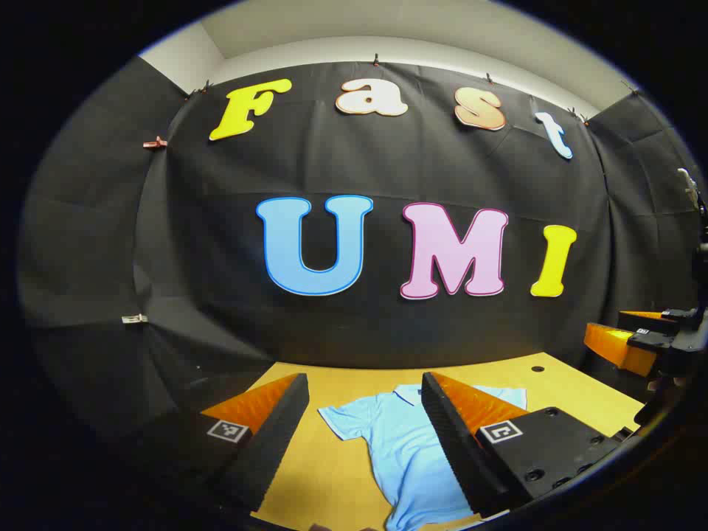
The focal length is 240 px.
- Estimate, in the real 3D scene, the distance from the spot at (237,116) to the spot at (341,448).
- 1.190 metres
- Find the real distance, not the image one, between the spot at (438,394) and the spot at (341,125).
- 0.806 metres
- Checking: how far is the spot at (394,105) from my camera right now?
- 0.637 metres
